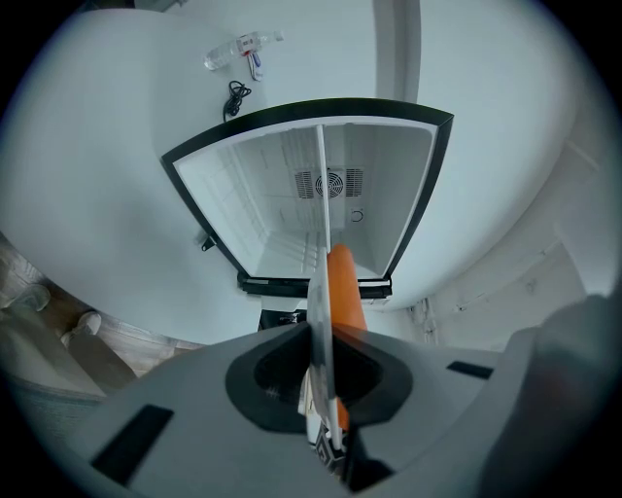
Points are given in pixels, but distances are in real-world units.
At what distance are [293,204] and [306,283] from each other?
0.26 m

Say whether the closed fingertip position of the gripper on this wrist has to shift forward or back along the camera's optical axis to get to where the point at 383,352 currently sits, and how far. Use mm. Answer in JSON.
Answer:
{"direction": "back", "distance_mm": 53}

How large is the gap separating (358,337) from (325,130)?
1.394 ft

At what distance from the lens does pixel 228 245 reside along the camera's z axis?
1.130 ft

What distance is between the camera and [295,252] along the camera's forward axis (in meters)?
0.49

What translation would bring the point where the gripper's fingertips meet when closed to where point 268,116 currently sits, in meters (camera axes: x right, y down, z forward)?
(-0.061, -0.218, 0.030)

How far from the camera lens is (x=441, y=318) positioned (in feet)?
5.91

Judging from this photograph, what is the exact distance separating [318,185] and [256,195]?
0.679 ft

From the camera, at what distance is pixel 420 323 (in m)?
2.34

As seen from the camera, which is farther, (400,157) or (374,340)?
(400,157)

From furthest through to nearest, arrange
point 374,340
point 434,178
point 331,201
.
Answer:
point 331,201, point 434,178, point 374,340

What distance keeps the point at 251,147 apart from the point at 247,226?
0.23 m

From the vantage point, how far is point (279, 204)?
48.0cm

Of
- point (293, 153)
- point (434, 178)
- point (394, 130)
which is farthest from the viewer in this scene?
point (293, 153)

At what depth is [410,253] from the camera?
1260mm

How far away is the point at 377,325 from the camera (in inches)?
108.87

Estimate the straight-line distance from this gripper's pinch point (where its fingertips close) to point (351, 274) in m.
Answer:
0.05

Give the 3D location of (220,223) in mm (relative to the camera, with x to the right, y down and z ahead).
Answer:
(-216, -61, 308)

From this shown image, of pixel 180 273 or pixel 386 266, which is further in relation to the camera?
pixel 386 266

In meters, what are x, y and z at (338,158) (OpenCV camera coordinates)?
(0.073, -0.251, 0.360)

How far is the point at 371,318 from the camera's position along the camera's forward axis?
112.83 inches

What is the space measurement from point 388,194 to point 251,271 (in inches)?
17.33

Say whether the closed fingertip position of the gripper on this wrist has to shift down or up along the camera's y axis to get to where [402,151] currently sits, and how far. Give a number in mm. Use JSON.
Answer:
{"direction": "up", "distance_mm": 224}

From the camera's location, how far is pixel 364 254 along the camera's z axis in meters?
0.45

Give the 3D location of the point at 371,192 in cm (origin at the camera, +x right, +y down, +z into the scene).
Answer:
(18.4, -17.6, 41.5)

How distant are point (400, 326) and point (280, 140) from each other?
11.931ft
